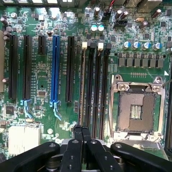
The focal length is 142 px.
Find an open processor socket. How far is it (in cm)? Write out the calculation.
Location: (137, 108)
Edges: (135, 139), (137, 82)
Size in pixels = √((137 - 135)² + (139 - 82)²) = 57 px
Real size ≈ 8.1 cm
Distance = focal length · real size / size in pixels = 142 · 8.1 / 57 = 20.2 cm
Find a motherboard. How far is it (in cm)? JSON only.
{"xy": [43, 71], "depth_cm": 20.6}
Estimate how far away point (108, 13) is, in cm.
17.9
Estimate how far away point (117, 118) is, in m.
0.202
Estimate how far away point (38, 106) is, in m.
0.208
